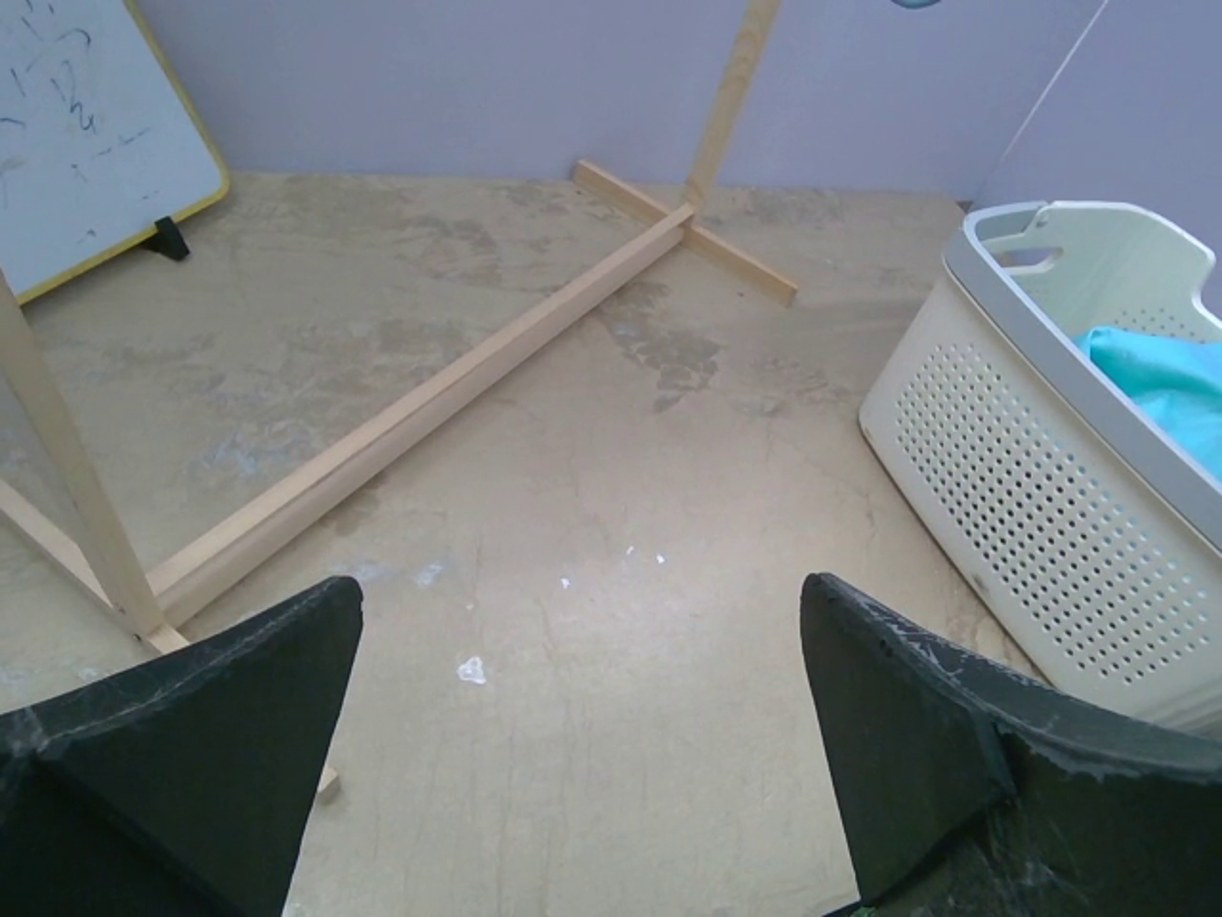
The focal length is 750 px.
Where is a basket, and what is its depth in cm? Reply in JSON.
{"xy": [1075, 516], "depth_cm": 46.7}
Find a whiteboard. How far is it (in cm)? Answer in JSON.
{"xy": [107, 153], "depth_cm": 54.1}
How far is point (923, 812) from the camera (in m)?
0.091
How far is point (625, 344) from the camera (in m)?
0.649
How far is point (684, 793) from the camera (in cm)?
41.9
